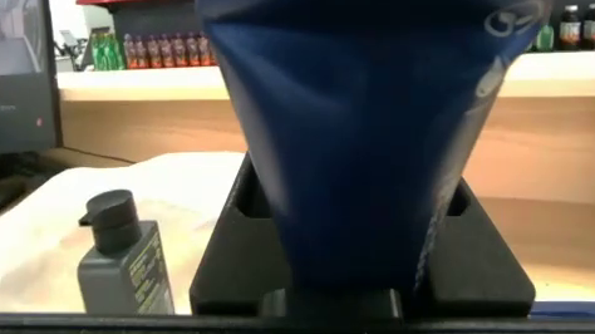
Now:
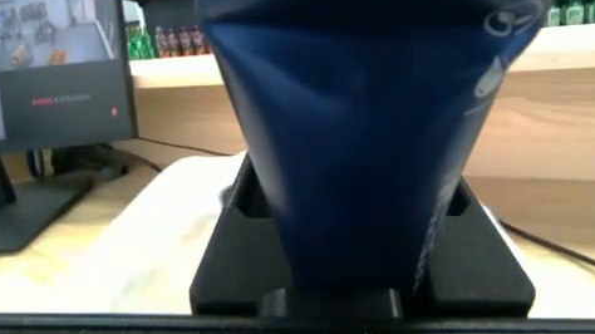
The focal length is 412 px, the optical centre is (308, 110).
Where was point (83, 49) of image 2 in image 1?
[11, 62]
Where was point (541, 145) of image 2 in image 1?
hidden
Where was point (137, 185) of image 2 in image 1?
hidden
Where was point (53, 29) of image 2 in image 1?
out of view
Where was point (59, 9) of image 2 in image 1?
out of view
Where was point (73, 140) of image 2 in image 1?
out of view
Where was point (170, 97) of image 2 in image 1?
[101, 109]
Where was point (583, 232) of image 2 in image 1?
hidden
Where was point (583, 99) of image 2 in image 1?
hidden
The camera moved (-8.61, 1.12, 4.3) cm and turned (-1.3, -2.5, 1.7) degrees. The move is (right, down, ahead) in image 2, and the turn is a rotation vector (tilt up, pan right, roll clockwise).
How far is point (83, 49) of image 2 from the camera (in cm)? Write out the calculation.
Same point in image 1: (11, 62)
Lens distortion: small
Corrected for the turn = (11, 62) rotated by (1.3, 2.5, -1.7) degrees = (35, 62)
Shift in x = 35 − 83 = -48 px
Pixels from centre = 35 − 308 = -273 px
Depth = (focal length × move right − pixels from centre × move ahead) / shift = (412 × (-8.61) − (-273) × 4.3) / (-48) = (-3547.32 − (-1173.9)) / (-48) = -2373.42 / (-48) = 49.4 cm
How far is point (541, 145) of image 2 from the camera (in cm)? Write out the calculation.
Same point in image 1: hidden, so can't triangulate
Depth by eye ≈ 45.7 cm
